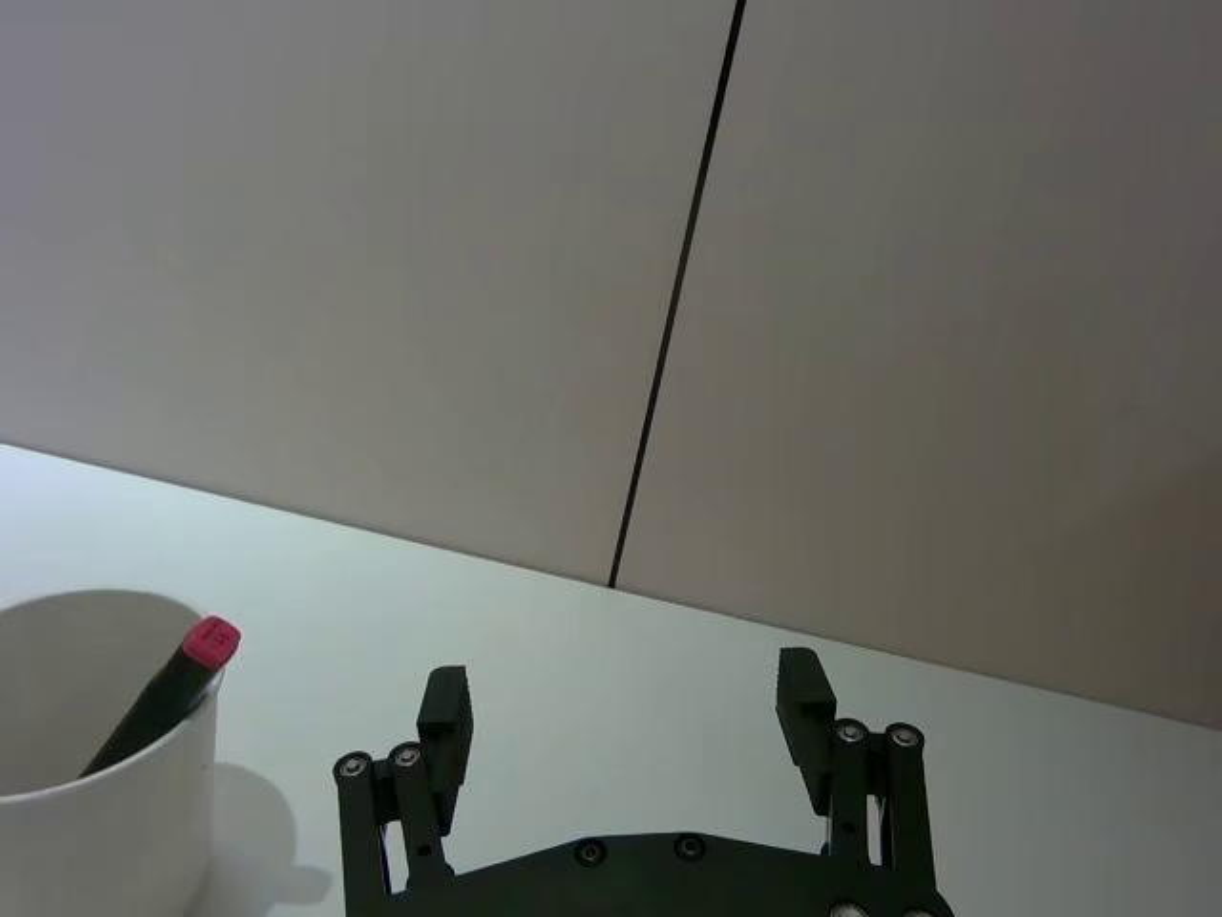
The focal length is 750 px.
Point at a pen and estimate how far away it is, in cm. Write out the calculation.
Location: (167, 684)
Edges: (144, 690), (182, 719)
Apparent size = sqrt((182 - 144)**2 + (719 - 690)**2) = 48 px
True size ~ 1.4 cm
Depth = focal length * true size / apparent size = 750 * 1.4 / 48 = 21.9 cm
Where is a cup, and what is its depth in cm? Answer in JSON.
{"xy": [94, 822], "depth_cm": 21.2}
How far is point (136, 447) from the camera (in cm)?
49.7
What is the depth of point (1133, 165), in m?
0.314
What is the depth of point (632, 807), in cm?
36.0
